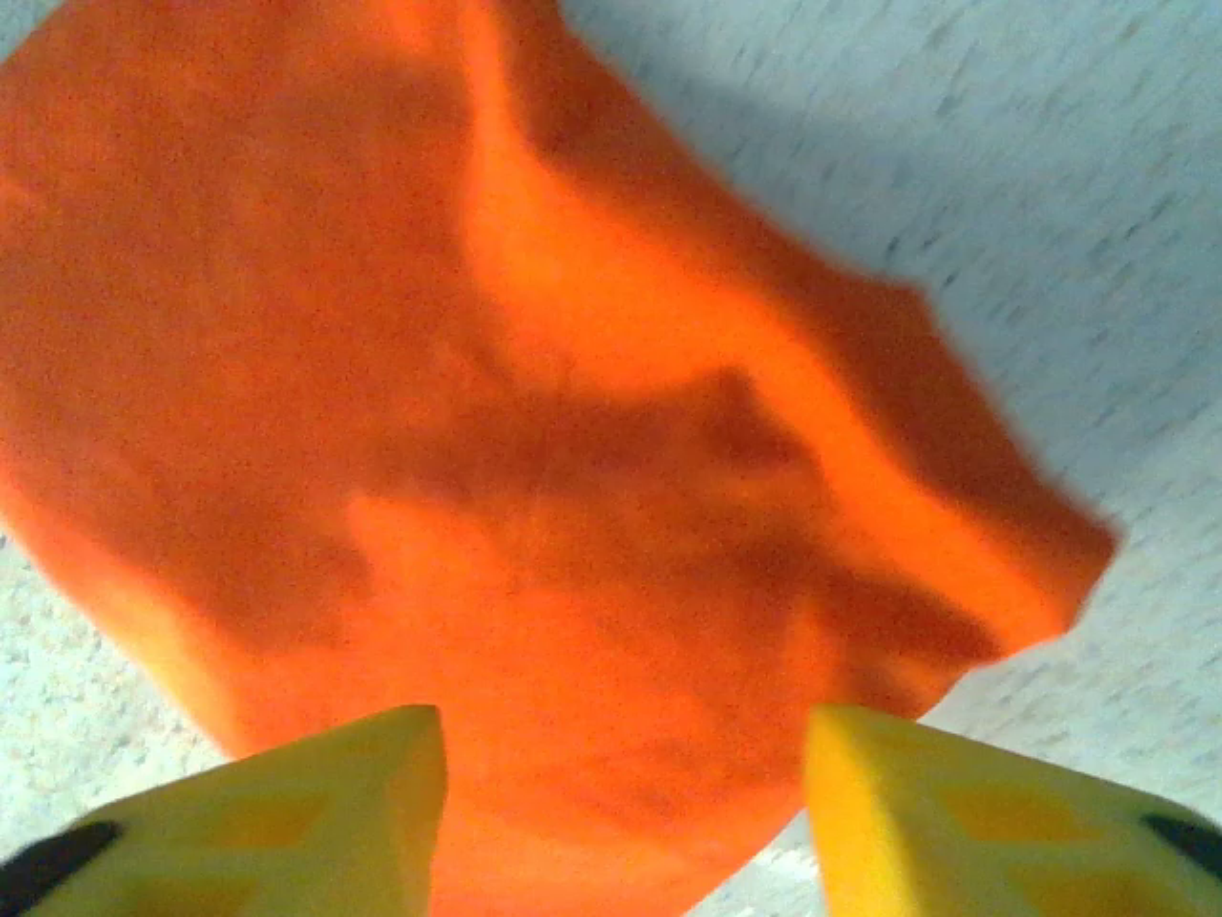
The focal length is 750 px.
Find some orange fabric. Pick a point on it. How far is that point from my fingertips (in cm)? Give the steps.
Where the fingertips would meet: pixel (625, 744), depth ≈ 9.3 cm
Orange fabric: pixel (417, 392), depth ≈ 17.3 cm
Ahead = object depth − fingertip depth = 17.3 − 9.3 = 8.0 cm
Right of the fingertips ≈ -4.7 cm
Down from the fingertips ≈ -5.2 cm
Total distance = √(ahead² + right² + down²) = √(8.0² + (-4.7)² + (-5.2)²) = 10.6 cm
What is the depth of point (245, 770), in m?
0.07
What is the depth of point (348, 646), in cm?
17.0
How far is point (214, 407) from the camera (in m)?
0.17
